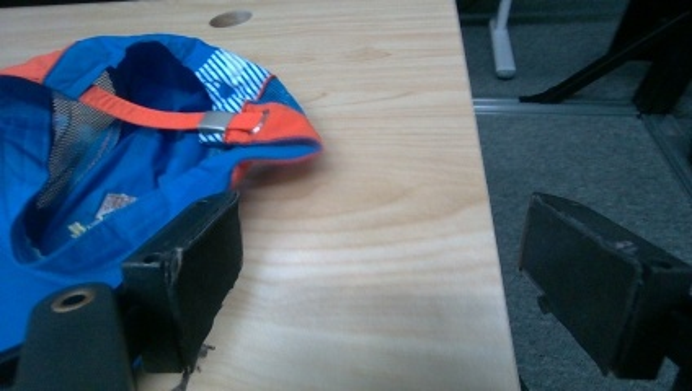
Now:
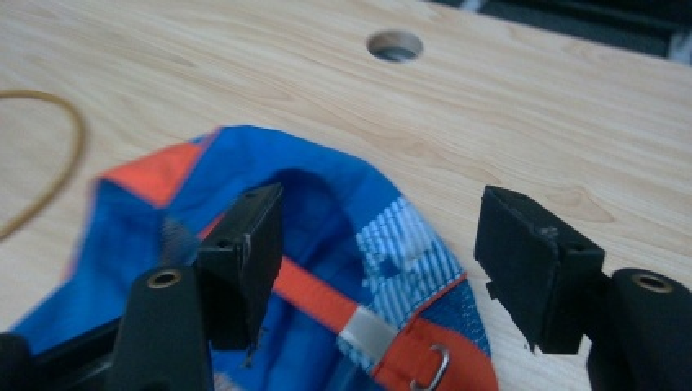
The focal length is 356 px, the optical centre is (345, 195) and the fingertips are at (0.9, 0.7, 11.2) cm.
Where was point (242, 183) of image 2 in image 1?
[105, 66]
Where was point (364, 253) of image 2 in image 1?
[204, 82]
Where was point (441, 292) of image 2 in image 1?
[262, 89]
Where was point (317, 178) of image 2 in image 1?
[157, 44]
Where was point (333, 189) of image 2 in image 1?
[172, 51]
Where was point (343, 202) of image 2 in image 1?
[183, 60]
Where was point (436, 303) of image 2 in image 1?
[261, 98]
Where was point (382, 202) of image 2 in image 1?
[209, 52]
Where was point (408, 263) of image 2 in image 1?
[234, 78]
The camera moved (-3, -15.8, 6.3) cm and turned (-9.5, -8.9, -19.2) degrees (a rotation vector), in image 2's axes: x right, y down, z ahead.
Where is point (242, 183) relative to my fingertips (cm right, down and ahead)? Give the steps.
In image 1: (105, 66)
Lens distortion: small
With the camera's turn undone = (105, 66) rotated by (9.5, 8.9, 19.2) degrees = (224, -57)
Parallax in y = -57 − 183 = -240 px
Pixels from centre = -57 − 195 = -252 px
Depth = (focal length × move down − pixels from centre × move ahead) ÷ parallax = (356 × (-15.8) − (-252) × 6.3) ÷ (-240) = (-5624.8 − (-1587.6)) ÷ (-240) = -4037.2 ÷ (-240) = 16.8 cm
Right of the camera = (x − centre x) × depth ÷ focal length = (242 − 345) × 16.8 ÷ 356 = -4.9 cm
Down from the camera = (y − centre y) × depth ÷ focal length = (183 − 195) × 16.8 ÷ 356 = -0.6 cm
From the fingertips = (right, down, depth) − fingertips = (-4.9, -0.6, 16.8) − (0.9, 0.7, 11.2) = (-5.8, -1.3, 5.6) cm
Between the fingers? no
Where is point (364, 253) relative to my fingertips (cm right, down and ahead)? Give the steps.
In image 1: (204, 82)
Lens distortion: small
With the camera's turn undone = (204, 82) rotated by (9.5, 8.9, 19.2) degrees = (311, -14)
Parallax in y = -14 − 253 = -267 px
Pixels from centre = -14 − 195 = -209 px
Depth = (focal length × move down − pixels from centre × move ahead) ÷ parallax = (356 × (-15.8) − (-209) × 6.3) ÷ (-267) = (-5624.8 − (-1316.7)) ÷ (-267) = -4308.1 ÷ (-267) = 16.1 cm
Right of the camera = (x − centre x) × depth ÷ focal length = (364 − 345) × 16.1 ÷ 356 = 0.9 cm
Down from the camera = (y − centre y) × depth ÷ focal length = (253 − 195) × 16.1 ÷ 356 = 2.6 cm
From the fingertips = (right, down, depth) − fingertips = (0.9, 2.6, 16.1) − (0.9, 0.7, 11.2) = (0.0, 1.9, 4.9) cm
Between the fingers? no
